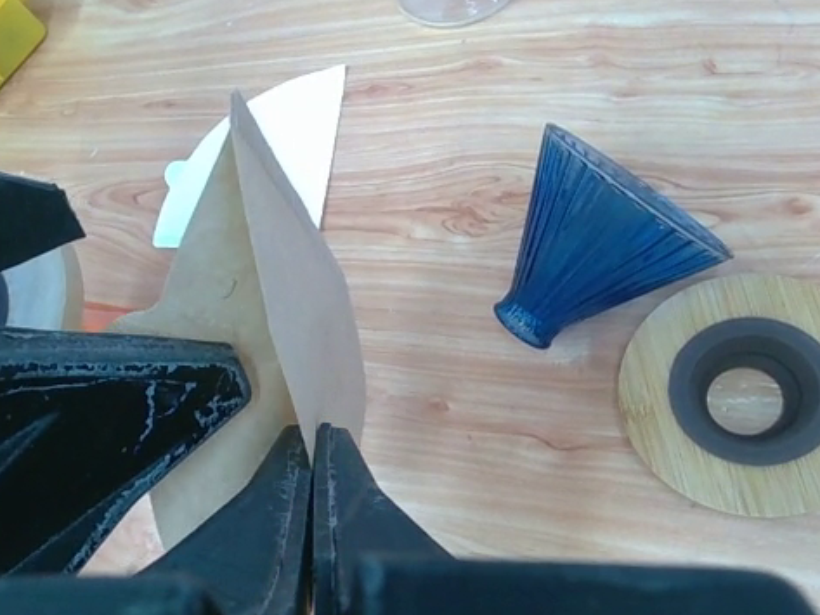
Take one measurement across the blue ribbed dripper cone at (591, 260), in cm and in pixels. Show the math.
Actual size ≈ 8.4 cm
Edges: (534, 347), (644, 183)
Size in the image = √((644 - 534)² + (347 - 183)²) = 197 px
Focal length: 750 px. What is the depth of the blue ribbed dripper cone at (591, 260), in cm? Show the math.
Distance = focal length × actual size / size in the image = 750 × 8.4 / 197 = 32.0 cm
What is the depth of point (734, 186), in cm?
34.0
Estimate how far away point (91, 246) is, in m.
0.49
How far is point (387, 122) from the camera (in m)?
0.42
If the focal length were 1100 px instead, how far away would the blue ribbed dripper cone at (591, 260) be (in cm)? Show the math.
Distance = focal length × actual size / size in the image = 1100 × 8.4 / 197 = 46.9 cm
